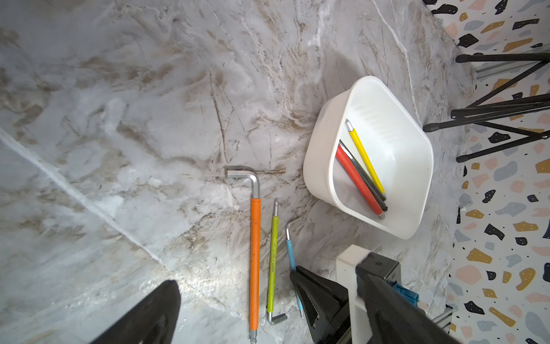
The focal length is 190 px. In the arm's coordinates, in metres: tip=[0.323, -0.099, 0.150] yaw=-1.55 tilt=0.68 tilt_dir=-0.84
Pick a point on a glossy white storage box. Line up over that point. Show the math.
Glossy white storage box: pixel (321, 154)
Spot straight below the gripper: (207, 223)
Gap right in the picture ≈ 0.120 m
Gap up in the picture ≈ 0.071 m
Picture right, in the arm's axes = (cos(yaw), sin(yaw)) = (cos(-1.55), sin(-1.55)) = (0.021, -1.000)
Picture up, in the arm's axes = (-sin(yaw), cos(yaw)) = (1.000, 0.021)
Move = gap right · picture right + gap up · picture up = 0.120 · (0.021, -1.000) + 0.071 · (1.000, 0.021) = (0.074, -0.119) m
Goal = tip + move = (0.323, -0.099) + (0.074, -0.119) = (0.397, -0.218) m
Distance to move = √(0.074² + (-0.119)²) = 0.140 m
Lined up before moving (within 0.02 m)? 0.140 ≥ 0.02, so no
